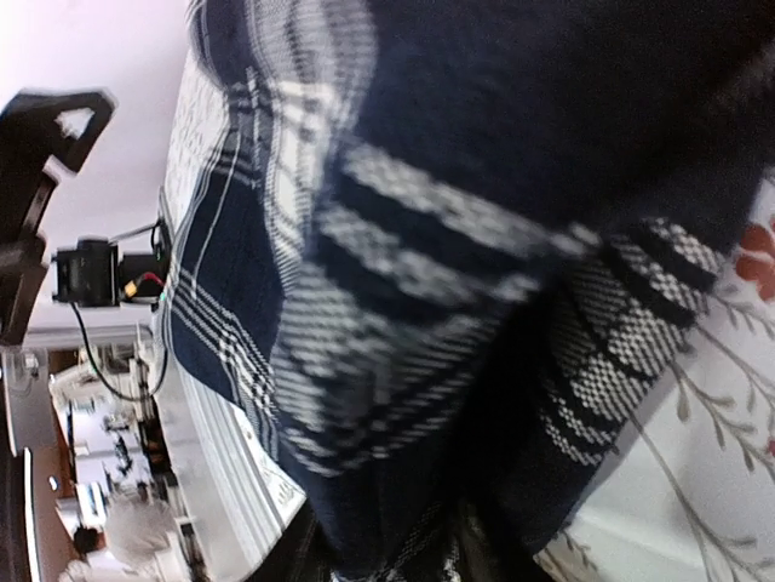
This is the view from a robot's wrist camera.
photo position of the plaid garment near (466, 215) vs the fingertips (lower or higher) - higher
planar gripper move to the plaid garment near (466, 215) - right: 0.8 cm, up: 7.4 cm
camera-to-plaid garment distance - 5.0 cm
